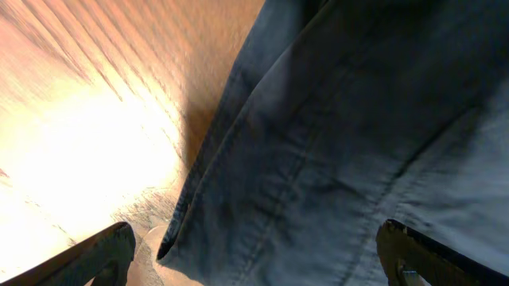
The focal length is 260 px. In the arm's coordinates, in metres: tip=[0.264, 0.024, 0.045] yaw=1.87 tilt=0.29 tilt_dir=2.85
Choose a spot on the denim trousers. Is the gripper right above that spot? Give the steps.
Denim trousers: at (358, 137)
Spot straight below the gripper: (237, 178)
Gap right in the image ≈ 0.074 m
Gap up in the image ≈ 0.023 m
Image right, in the arm's axes = (cos(yaw), sin(yaw)) = (cos(1.87), sin(1.87)) = (-0.295, 0.956)
Image up, in the arm's axes = (-sin(yaw), cos(yaw)) = (-0.956, -0.295)
Move = gap right × image right + gap up × image up = 0.074 × (-0.295, 0.956) + 0.023 × (-0.956, -0.295) = (-0.044, 0.064) m
New position = tip + move = (0.264, 0.024) + (-0.044, 0.064) = (0.220, 0.088) m
Length of the move = √((-0.044)² + 0.064²) = 0.078 m
Lined up (within 0.02 m)? 0.078 ≥ 0.02, so no
